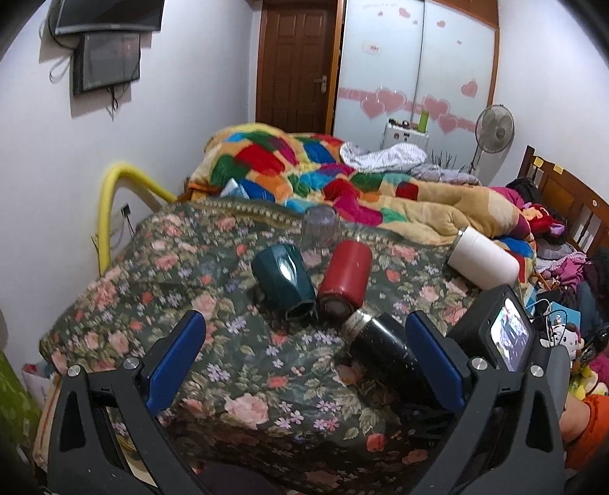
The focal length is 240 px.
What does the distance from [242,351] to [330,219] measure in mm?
224

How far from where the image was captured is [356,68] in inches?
64.05

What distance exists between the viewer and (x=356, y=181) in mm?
851

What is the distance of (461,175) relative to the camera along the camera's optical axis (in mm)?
780

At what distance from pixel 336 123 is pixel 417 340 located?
223.6cm

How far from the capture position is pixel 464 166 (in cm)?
186.1

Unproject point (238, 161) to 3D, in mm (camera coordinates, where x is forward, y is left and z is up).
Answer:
(737, 221, 284)

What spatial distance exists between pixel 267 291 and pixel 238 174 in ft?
1.727

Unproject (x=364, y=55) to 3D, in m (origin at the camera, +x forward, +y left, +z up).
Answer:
(1.533, -0.524, 1.666)

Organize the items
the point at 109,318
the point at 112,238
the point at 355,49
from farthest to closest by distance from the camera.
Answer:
the point at 355,49
the point at 112,238
the point at 109,318

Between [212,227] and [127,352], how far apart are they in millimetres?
398

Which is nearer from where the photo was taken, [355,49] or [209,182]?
[209,182]

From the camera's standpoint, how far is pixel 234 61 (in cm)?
182.6

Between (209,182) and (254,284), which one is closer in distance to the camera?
(254,284)

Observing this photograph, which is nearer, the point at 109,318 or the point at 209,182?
the point at 109,318

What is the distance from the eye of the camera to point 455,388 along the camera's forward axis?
0.060 metres

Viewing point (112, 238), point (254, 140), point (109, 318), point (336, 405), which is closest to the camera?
point (336, 405)

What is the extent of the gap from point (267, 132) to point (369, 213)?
1.808 feet

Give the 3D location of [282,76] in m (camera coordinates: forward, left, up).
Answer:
(2.220, 0.252, 1.964)

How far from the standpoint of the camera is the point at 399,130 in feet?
5.305

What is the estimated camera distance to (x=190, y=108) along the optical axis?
144.5cm

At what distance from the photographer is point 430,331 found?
8.7 cm

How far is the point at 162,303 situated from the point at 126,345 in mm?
103
